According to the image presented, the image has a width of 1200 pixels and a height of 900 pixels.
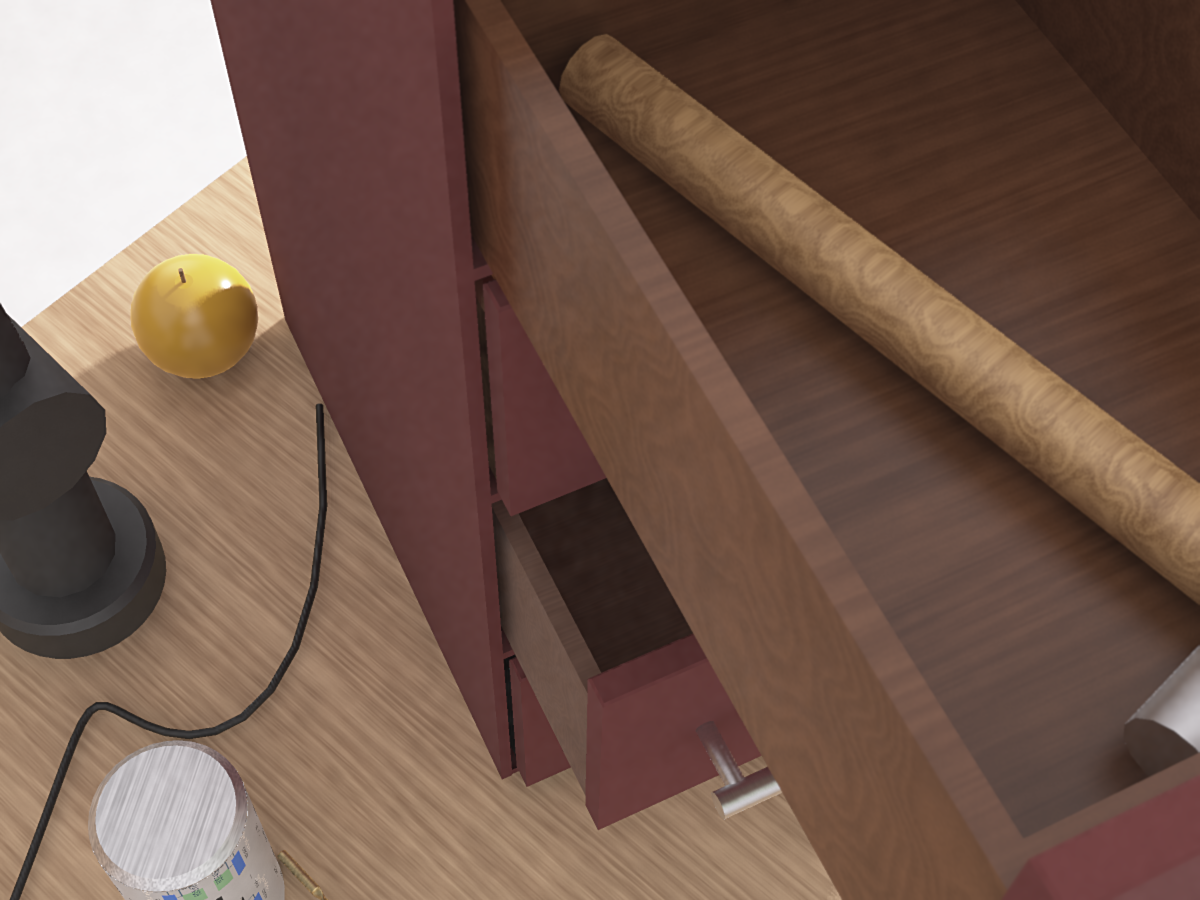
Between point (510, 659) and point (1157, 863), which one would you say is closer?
point (1157, 863)

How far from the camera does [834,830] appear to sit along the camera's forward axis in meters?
0.407

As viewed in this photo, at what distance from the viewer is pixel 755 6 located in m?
0.568

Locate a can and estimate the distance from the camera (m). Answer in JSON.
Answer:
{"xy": [181, 828], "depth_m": 0.725}

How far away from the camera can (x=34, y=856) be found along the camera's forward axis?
839mm

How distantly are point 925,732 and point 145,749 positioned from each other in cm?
48.8

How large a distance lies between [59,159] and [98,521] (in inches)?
59.53

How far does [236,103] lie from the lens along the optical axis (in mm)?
852

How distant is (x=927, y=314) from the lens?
481 millimetres

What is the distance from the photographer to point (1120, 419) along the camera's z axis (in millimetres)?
494

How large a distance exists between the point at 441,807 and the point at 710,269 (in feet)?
1.390

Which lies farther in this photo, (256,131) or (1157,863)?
(256,131)

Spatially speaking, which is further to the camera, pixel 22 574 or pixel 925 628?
pixel 22 574

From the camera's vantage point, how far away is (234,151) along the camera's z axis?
2.257 meters

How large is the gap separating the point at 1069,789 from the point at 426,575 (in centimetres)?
45.7

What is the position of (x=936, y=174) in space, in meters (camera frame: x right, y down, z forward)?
(0.104, -0.085, 0.541)

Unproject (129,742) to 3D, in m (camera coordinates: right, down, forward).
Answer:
(-0.235, 0.146, 0.874)

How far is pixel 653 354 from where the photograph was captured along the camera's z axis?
0.401 m
